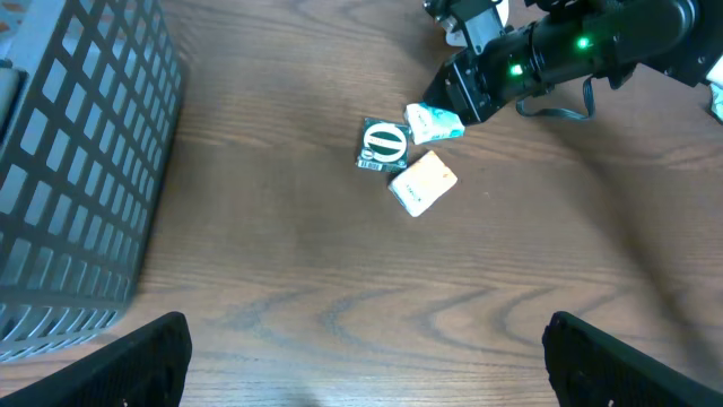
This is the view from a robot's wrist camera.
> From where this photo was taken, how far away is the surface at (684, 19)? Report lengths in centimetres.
20.6 cm
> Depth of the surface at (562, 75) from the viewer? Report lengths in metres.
0.292 m
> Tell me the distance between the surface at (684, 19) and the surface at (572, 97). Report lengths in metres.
0.407 m
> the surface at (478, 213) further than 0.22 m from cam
Yes
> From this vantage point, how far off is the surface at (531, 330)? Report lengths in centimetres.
44.6 cm
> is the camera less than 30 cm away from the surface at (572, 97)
No
